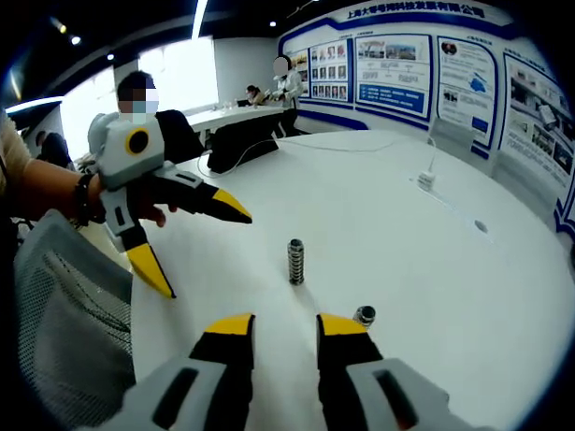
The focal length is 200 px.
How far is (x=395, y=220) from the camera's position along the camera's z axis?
0.290 metres

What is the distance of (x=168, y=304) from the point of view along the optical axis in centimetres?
18.0

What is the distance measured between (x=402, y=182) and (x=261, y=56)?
472.0 cm

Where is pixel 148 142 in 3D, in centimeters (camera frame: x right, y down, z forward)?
(-13.9, -7.5, 15.2)

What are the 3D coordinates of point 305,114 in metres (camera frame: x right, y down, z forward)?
(0.359, -2.046, 3.607)

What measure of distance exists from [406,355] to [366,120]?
2.849 m

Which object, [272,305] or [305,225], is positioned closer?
[272,305]

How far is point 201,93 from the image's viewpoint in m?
3.256

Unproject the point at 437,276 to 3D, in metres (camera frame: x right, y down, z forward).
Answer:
(0.194, 0.076, 0.192)

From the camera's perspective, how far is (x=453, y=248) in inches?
8.86

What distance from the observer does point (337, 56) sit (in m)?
2.208

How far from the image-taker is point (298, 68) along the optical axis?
3153mm

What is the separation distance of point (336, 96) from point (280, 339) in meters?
3.314

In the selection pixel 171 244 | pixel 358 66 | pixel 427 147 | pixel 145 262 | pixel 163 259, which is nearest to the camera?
pixel 145 262

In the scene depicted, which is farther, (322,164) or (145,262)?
(322,164)

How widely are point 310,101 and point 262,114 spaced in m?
1.927

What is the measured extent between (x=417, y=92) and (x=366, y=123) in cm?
95.3

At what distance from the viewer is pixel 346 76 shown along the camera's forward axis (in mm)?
2284

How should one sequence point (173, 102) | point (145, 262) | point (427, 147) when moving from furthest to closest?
point (173, 102) → point (427, 147) → point (145, 262)

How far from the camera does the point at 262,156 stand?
0.556m

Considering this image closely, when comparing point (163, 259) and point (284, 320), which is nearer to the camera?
point (284, 320)

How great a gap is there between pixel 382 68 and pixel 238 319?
2747 mm

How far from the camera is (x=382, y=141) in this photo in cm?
71.5
